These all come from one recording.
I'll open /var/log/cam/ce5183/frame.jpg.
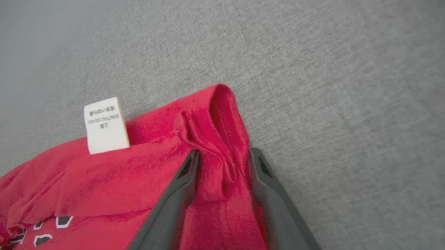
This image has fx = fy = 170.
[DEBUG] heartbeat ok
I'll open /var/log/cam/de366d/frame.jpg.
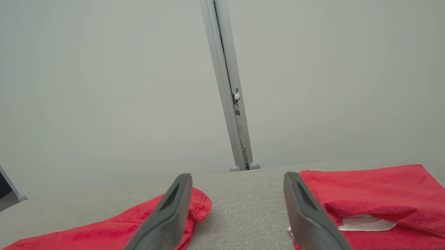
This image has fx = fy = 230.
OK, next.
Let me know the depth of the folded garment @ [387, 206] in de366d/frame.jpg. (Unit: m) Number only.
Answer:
0.231
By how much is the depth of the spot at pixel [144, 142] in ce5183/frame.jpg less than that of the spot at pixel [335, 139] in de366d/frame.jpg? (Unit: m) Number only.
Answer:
0.602
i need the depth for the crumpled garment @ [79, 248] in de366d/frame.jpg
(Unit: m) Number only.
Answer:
0.291
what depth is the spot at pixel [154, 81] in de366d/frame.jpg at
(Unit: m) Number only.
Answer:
0.751
